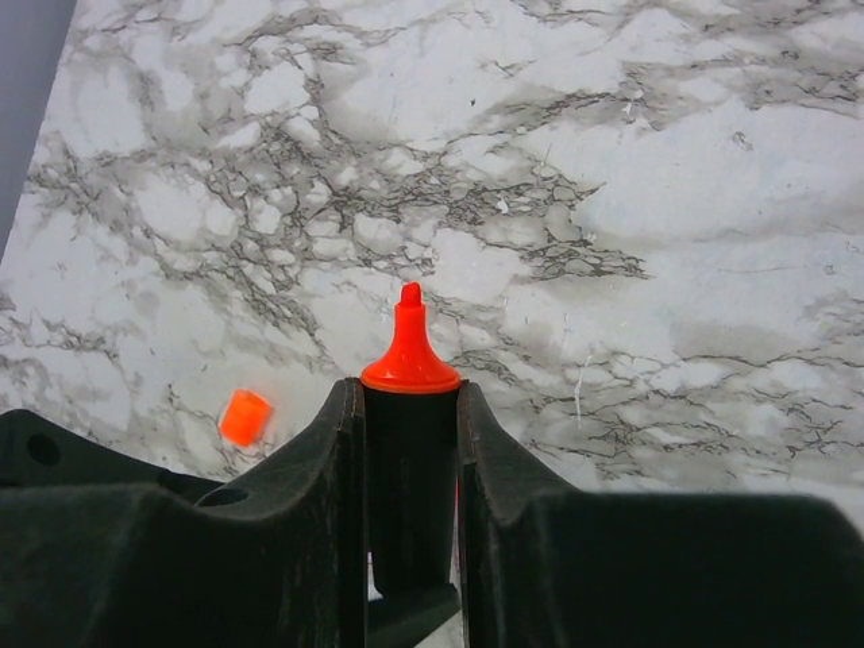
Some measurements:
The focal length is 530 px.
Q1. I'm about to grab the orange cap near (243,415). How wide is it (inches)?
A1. 1.2in.

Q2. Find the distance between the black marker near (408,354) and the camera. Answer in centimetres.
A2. 13.6cm.

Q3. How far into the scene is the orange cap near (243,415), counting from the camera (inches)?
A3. 14.0in.

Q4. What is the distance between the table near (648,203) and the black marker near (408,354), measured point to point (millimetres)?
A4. 206mm.

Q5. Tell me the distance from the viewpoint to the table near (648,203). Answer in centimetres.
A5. 28.5cm.

